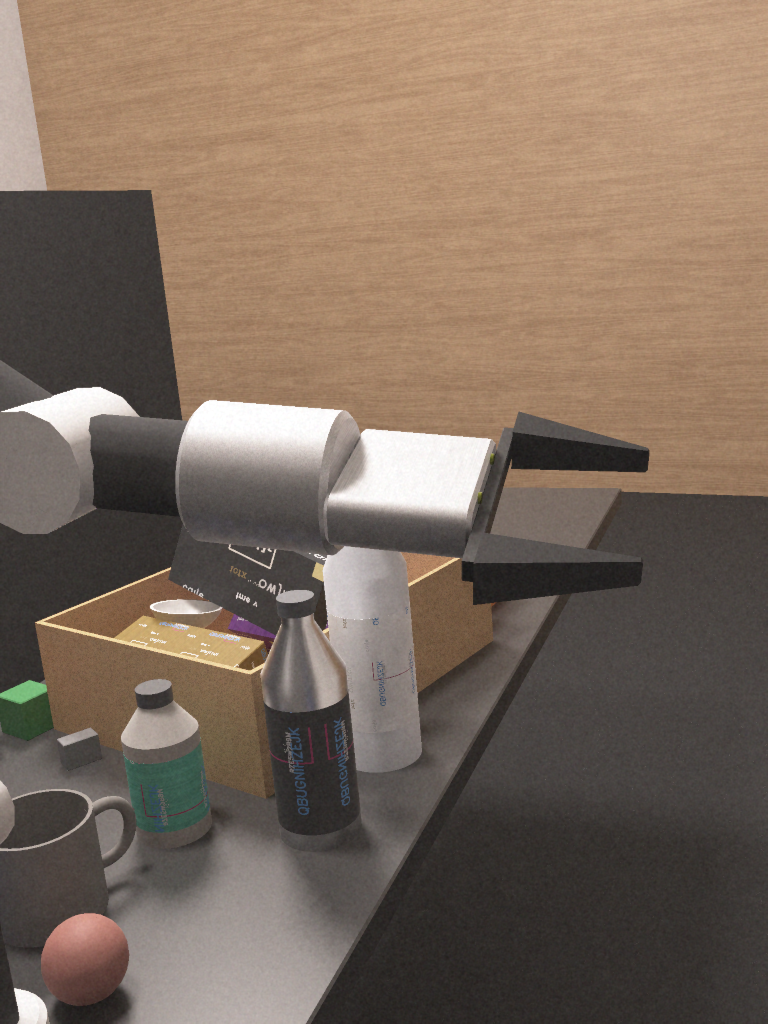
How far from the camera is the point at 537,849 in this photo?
2011 mm

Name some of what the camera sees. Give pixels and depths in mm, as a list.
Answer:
- bowl (187,608): 1168 mm

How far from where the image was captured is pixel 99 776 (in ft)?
3.323

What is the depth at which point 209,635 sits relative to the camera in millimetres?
1063

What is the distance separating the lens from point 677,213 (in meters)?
4.054

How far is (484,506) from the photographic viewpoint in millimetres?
443

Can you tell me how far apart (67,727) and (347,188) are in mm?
3868

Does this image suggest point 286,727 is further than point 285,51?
No

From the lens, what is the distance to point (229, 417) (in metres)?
0.461

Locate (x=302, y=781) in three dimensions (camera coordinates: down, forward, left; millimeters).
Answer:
(213, 844, 64)

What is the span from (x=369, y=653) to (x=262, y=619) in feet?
0.679

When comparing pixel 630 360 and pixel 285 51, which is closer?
pixel 630 360

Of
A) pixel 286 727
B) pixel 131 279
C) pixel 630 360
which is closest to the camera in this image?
pixel 286 727

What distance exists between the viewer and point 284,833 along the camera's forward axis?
2.859 ft

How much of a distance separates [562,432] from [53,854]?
0.502 metres

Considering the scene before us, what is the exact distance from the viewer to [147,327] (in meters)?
2.040

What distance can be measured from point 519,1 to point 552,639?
2570mm

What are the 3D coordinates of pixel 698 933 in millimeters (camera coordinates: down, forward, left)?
(690, 1744, -515)
